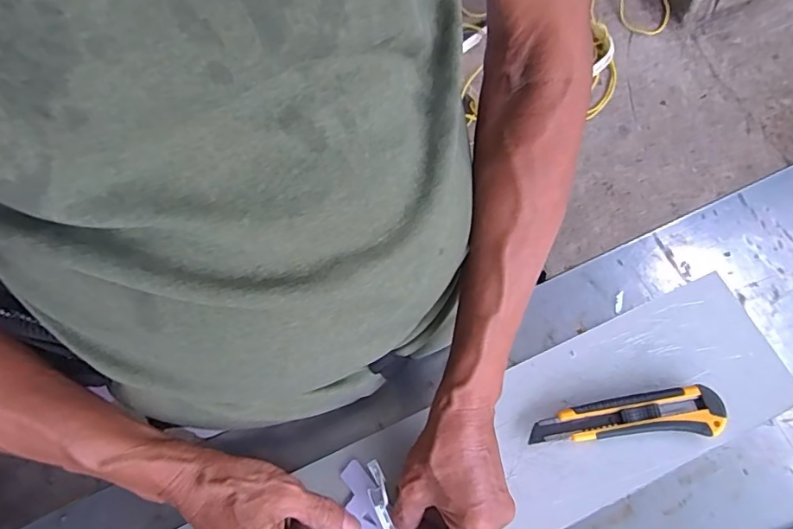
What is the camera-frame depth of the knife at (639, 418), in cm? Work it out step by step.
Opposite edges: (533, 425), (727, 416)
True size across the line of sight: about 16.7 cm
Size in pixels = sqrt((727 - 533)^2 + (425 - 416)^2) = 194 px
Focal length: about 520 px
Depth = focal length * true size / size in pixels = 520 * 16.7 / 194 = 44.8 cm
